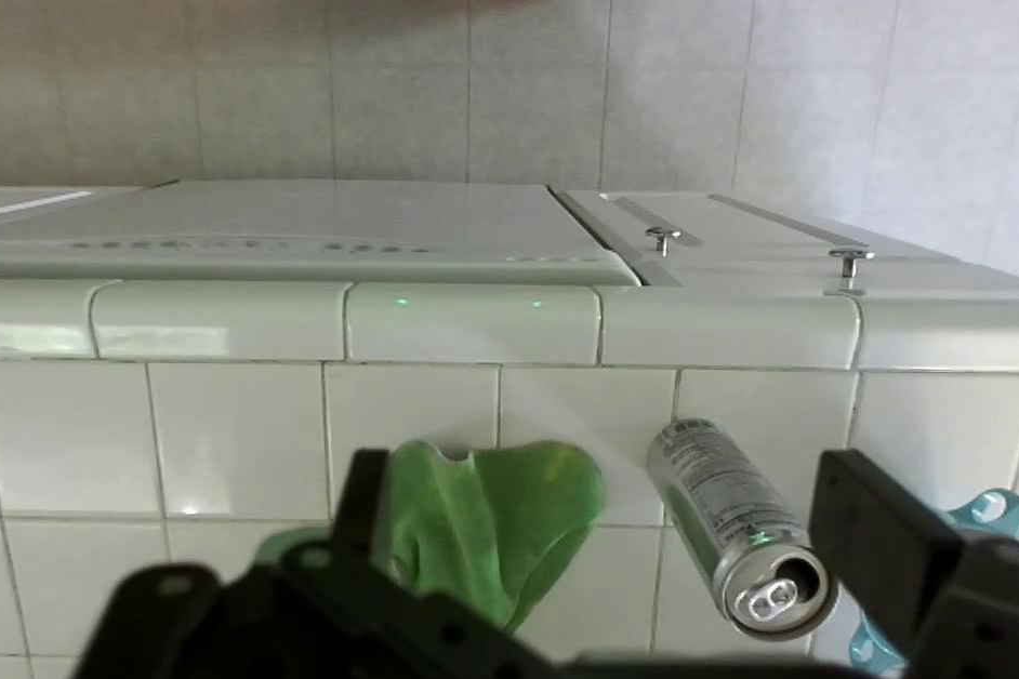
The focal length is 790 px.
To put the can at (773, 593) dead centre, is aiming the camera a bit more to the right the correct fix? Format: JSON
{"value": "yes"}
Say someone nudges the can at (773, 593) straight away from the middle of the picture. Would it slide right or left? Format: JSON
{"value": "right"}
